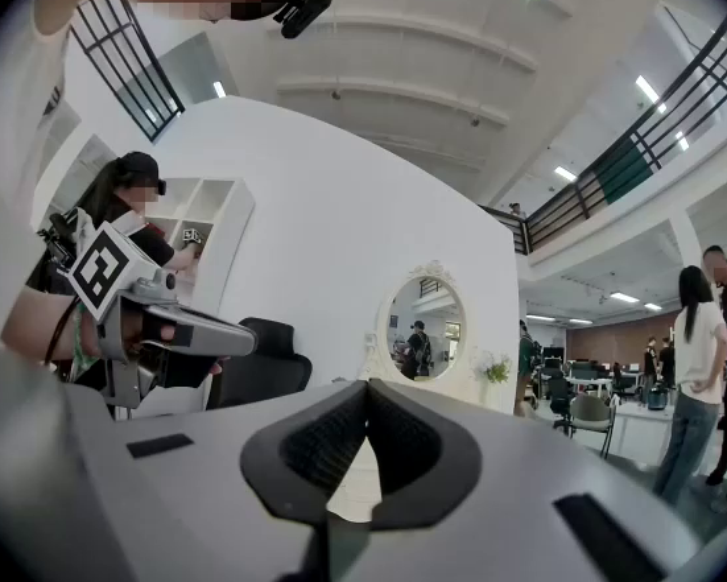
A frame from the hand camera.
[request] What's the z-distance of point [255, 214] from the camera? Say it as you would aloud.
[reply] One hundred nineteen centimetres
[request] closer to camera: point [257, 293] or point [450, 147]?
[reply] Point [257, 293]
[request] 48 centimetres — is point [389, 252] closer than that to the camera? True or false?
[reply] False
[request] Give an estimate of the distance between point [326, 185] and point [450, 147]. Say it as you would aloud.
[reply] Four hundred eighteen centimetres
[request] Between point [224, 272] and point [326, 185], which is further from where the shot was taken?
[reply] Point [326, 185]
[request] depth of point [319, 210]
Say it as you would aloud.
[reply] One hundred twenty-one centimetres
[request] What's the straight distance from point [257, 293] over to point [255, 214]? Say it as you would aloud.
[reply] Fifty-four centimetres
